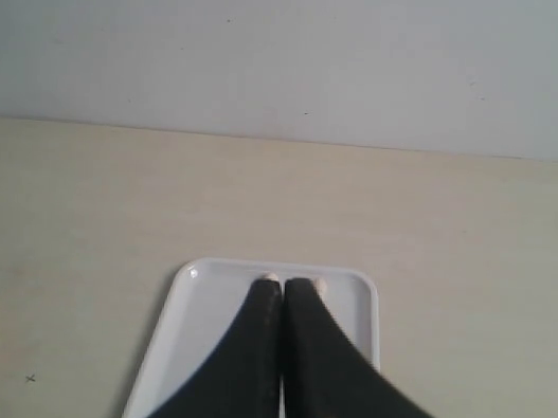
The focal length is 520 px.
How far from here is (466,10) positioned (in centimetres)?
52.6

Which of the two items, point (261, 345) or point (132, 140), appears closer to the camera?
point (261, 345)

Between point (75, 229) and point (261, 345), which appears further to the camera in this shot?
point (75, 229)

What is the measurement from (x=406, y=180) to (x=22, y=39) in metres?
0.520

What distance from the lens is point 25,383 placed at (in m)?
0.443

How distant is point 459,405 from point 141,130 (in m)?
0.527

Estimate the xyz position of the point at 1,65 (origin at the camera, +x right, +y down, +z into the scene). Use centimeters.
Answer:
(-37.9, -19.7, 70.6)

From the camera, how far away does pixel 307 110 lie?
2.151ft

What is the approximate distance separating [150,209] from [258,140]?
180 mm

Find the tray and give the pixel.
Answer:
(196, 310)

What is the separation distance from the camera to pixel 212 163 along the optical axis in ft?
2.177

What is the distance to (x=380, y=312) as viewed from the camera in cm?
47.9

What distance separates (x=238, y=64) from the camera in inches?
24.73

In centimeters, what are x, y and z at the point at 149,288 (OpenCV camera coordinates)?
(-12.5, 7.7, 51.5)

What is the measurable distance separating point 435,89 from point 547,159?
169 millimetres

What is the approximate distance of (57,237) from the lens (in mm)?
573

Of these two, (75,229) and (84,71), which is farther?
(84,71)

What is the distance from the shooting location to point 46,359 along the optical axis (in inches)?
18.12
